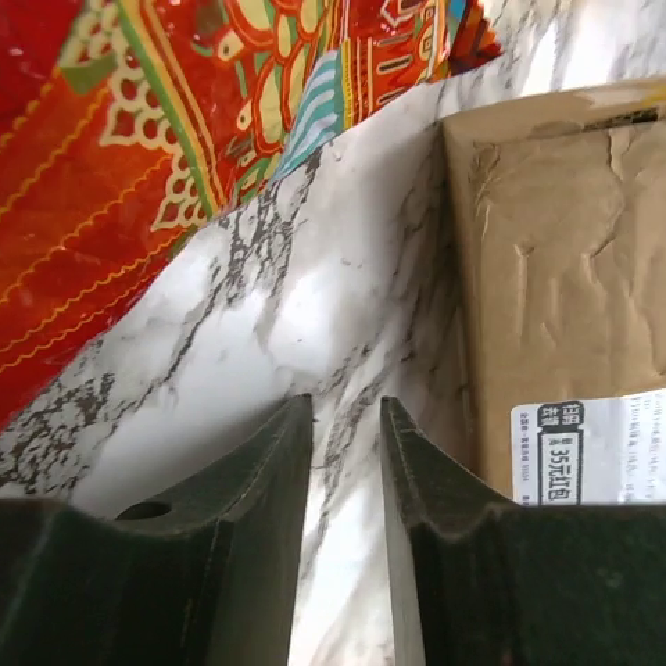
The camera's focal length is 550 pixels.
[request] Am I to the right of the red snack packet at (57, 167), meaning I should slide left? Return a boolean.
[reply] true
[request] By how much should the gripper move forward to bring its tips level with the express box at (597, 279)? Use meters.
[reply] 0.027
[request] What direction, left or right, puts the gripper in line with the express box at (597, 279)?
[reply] right
